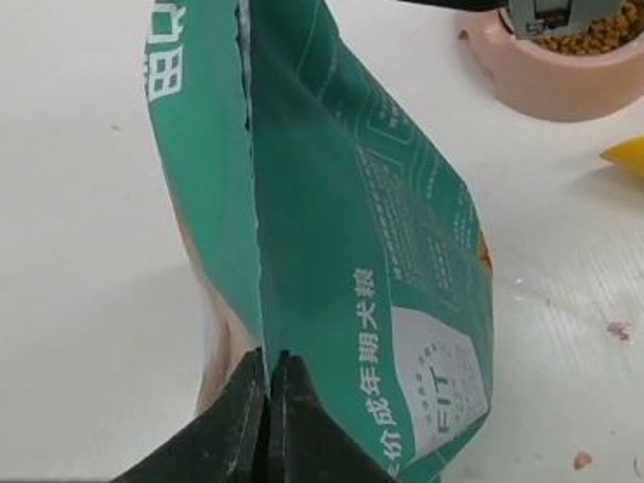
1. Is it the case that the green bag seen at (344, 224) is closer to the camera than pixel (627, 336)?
yes
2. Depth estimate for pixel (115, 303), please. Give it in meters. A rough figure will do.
about 0.51 meters
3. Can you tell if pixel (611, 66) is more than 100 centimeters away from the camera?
no
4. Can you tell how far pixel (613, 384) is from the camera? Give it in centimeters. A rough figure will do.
about 46 centimeters
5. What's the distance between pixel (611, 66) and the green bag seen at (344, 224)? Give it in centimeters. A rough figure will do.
about 36 centimeters
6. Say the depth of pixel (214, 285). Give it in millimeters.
about 168 millimeters
